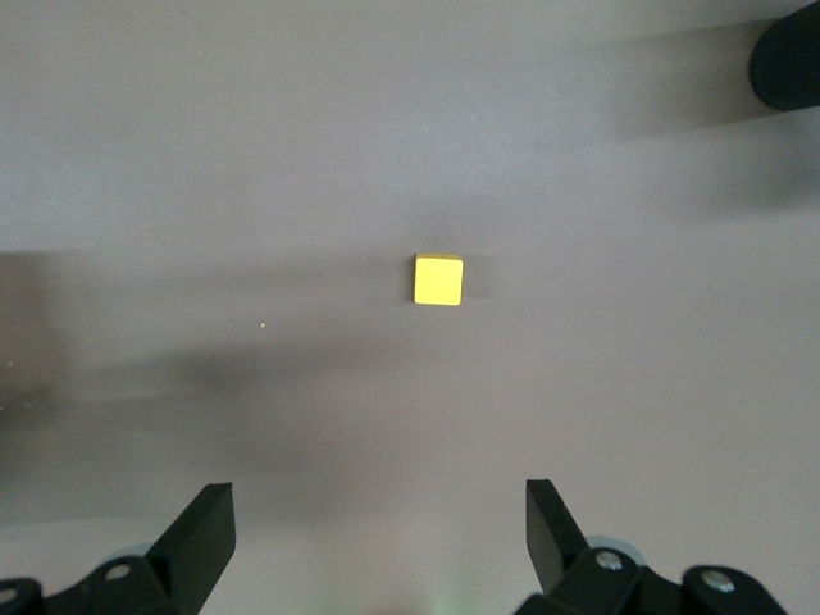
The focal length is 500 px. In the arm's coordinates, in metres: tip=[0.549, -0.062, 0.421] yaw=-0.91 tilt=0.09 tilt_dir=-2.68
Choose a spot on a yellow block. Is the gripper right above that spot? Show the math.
Yellow block: pixel (440, 272)
Spot straight below the gripper: (406, 286)
Offset right in the picture ≈ 0.036 m
Offset up in the picture ≈ 0.022 m
Picture right, in the arm's axes = (cos(yaw), sin(yaw)) = (cos(-0.91), sin(-0.91)) = (0.614, -0.790)
Picture up, in the arm's axes = (-sin(yaw), cos(yaw)) = (0.790, 0.614)
Move = offset right × picture right + offset up × picture up = 0.036 × (0.614, -0.790) + 0.022 × (0.790, 0.614) = (0.039, -0.015) m
Target = tip + move = (0.549, -0.062) + (0.039, -0.015) = (0.588, -0.077) m
Length of the move = √(0.039² + (-0.015)²) = 0.042 m
Lined up (within 0.02 m)? 0.042 ≥ 0.02, so no
